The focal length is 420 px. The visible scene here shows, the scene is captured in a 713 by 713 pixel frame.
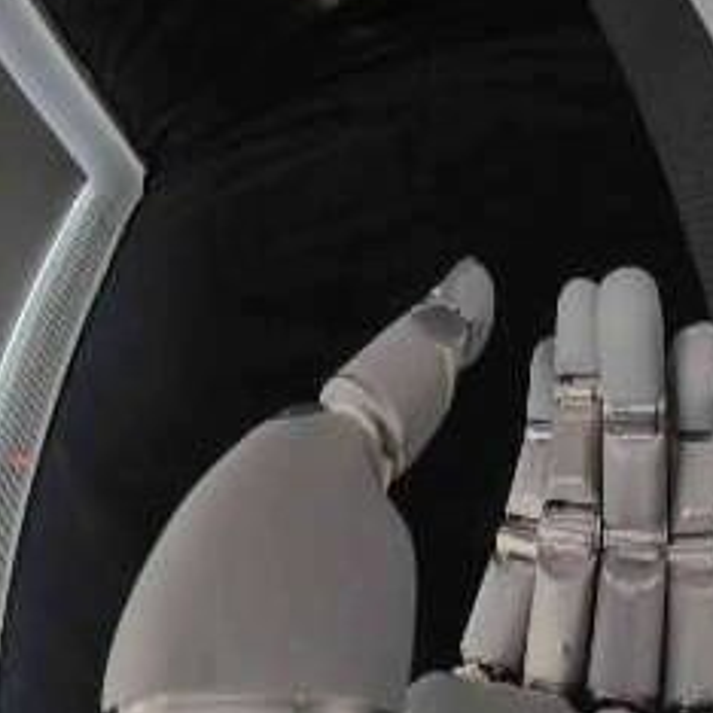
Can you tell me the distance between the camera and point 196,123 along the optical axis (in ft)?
5.305

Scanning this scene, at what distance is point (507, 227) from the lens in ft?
2.573

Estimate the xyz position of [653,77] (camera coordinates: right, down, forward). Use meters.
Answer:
(0.267, -0.230, 0.307)

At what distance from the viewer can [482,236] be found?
2.635 ft

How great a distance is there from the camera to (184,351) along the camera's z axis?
113.5cm

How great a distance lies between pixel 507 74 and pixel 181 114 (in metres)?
1.296

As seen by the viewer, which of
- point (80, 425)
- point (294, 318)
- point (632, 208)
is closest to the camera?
point (632, 208)

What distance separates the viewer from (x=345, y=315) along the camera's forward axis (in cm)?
89.0

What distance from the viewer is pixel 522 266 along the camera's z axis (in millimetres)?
739

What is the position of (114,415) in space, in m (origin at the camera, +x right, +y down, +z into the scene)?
(-0.772, 0.123, 1.227)

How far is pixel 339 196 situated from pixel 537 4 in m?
0.698

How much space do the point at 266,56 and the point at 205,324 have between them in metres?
0.793

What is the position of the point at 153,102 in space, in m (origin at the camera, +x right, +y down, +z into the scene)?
(-0.856, -0.850, 1.572)

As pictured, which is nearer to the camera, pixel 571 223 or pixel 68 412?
pixel 571 223

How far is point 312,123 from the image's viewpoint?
124.7cm

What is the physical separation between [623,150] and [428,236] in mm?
444

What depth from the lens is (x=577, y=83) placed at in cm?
84.5

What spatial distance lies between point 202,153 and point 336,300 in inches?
39.56

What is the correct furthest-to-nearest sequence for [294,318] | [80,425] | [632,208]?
1. [80,425]
2. [294,318]
3. [632,208]

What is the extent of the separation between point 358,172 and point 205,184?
67.5 centimetres

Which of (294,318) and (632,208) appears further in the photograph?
(294,318)

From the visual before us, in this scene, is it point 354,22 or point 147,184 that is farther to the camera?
point 147,184

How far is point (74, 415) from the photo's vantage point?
1387 millimetres
